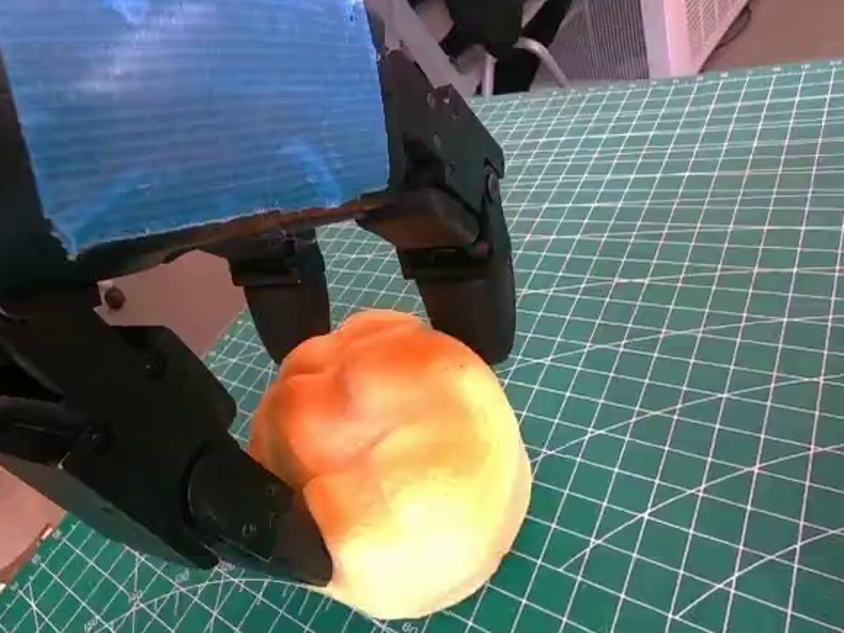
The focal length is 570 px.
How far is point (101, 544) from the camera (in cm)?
19.4
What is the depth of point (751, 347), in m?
0.15
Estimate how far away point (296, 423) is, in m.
0.12
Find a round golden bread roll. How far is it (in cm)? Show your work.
Position in the image: (384, 420)
Edge pixels: (309, 508), (509, 405)
Apparent span = sqrt((509 - 309)^2 + (508 - 405)^2) = 225 px
Real span ≈ 4.9 cm
Depth = focal length * real span / apparent span = 570 * 4.9 / 225 = 12.4 cm
